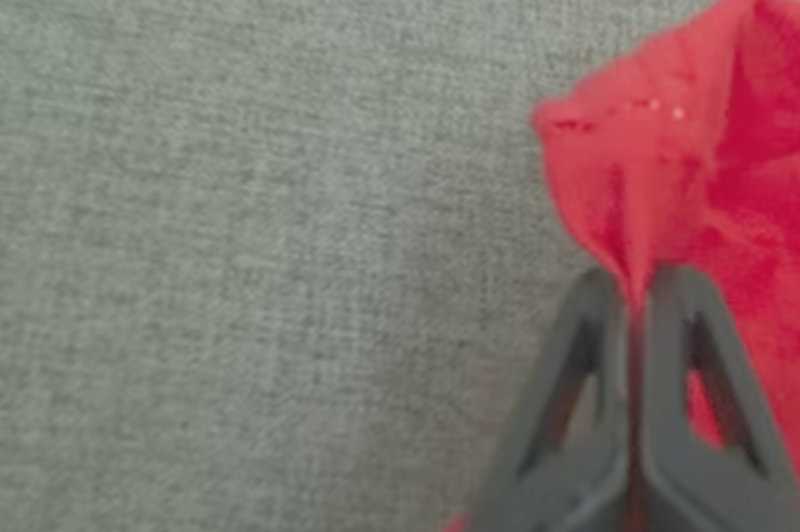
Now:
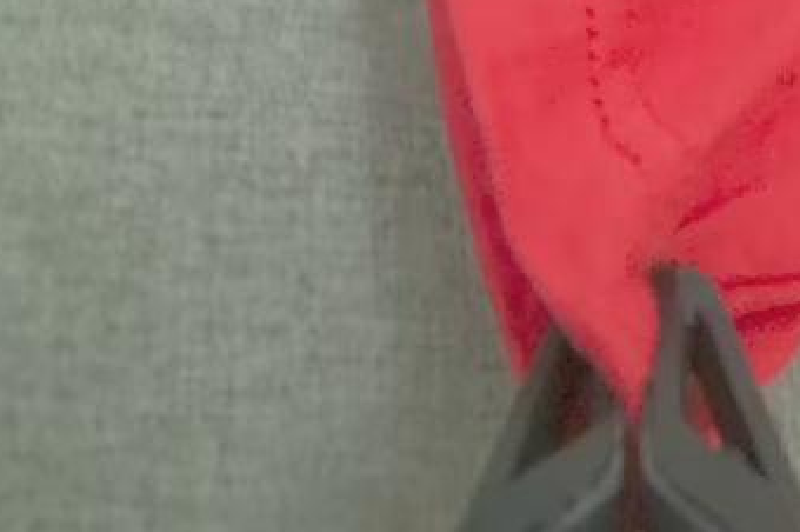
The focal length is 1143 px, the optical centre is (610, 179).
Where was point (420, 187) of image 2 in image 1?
[282, 186]
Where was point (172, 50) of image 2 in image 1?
[71, 40]
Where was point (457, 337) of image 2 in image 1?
[295, 326]
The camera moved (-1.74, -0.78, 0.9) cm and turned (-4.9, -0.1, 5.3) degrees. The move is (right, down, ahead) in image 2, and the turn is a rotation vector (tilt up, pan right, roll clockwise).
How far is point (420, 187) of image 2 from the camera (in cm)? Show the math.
Match in image 1: (282, 186)
Lens distortion: small
With the camera's turn undone = (282, 186) rotated by (4.9, 0.1, -5.3) degrees = (281, 119)
Disparity in x = 281 − 420 = -139 px
Pixels from centre = 281 − 610 = -329 px
Depth = (focal length × move right − pixels from centre × move ahead) / disparity = (1143 × (-1.74) − (-329) × 0.9) / (-139) = (-1988.82 − (-296.1)) / (-139) = -1692.72 / (-139) = 12.2 cm
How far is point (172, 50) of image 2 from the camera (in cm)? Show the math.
Match in image 1: (71, 40)
Lens distortion: small
With the camera's turn undone = (71, 40) rotated by (4.9, 0.1, -5.3) degrees = (52, -9)
Disparity in x = 52 − 172 = -120 px
Pixels from centre = 52 − 610 = -558 px
Depth = (focal length × move right − pixels from centre × move ahead) / disparity = (1143 × (-1.74) − (-558) × 0.9) / (-120) = (-1988.82 − (-502.2)) / (-120) = -1486.62 / (-120) = 12.4 cm
